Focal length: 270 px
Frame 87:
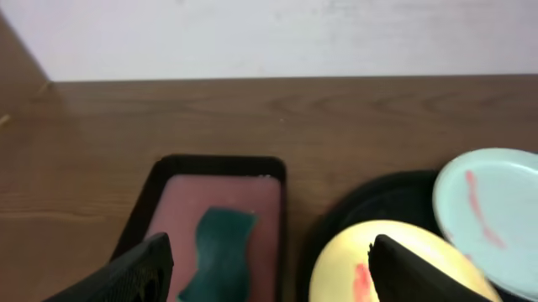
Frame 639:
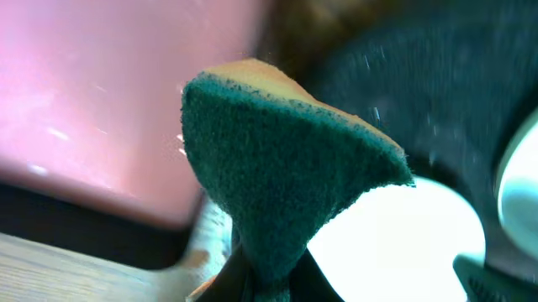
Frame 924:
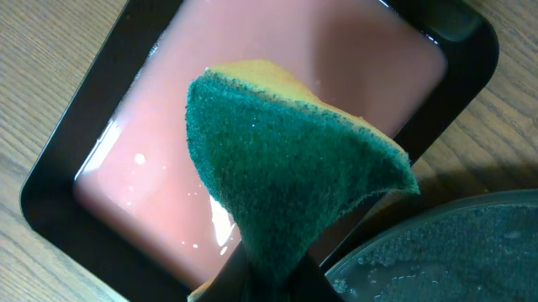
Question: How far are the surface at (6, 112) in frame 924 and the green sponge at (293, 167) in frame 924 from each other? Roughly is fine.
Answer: 27 centimetres

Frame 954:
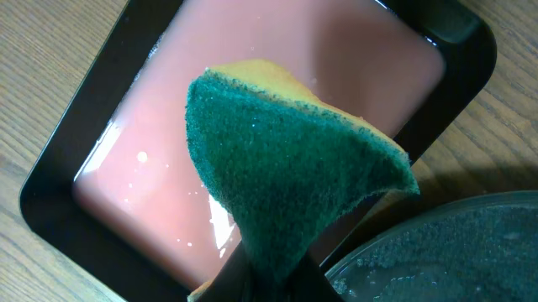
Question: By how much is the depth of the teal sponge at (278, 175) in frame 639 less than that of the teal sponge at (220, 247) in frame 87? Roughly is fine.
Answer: 24 centimetres

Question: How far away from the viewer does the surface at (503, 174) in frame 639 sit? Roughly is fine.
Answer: 21 centimetres

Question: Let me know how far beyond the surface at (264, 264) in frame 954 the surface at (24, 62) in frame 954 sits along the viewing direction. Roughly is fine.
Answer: 14 centimetres

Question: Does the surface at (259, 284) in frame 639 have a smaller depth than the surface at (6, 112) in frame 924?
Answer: yes

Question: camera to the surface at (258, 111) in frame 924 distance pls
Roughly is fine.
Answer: 7 centimetres

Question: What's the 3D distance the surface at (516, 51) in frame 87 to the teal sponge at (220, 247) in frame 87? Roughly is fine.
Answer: 67 centimetres

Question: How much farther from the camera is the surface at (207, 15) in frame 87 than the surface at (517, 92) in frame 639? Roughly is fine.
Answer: 32 centimetres

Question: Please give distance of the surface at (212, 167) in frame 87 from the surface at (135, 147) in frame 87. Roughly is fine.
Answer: 17 centimetres

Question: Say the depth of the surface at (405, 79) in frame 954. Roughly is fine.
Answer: 18 centimetres

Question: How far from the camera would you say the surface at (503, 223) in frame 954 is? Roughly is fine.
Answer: 19 centimetres

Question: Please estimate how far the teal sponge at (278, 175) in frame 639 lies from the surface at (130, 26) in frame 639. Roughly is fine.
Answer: 15 centimetres

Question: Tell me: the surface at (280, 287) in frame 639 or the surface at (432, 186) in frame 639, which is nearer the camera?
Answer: the surface at (280, 287) in frame 639

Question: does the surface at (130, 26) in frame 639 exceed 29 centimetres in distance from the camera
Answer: no

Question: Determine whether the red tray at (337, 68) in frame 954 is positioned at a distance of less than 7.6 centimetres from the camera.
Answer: no

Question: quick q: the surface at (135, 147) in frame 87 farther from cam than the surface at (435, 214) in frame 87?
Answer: yes

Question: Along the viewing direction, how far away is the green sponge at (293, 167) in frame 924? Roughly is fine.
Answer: 7 centimetres

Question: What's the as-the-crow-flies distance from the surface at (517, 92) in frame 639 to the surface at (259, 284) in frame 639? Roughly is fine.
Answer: 22 centimetres

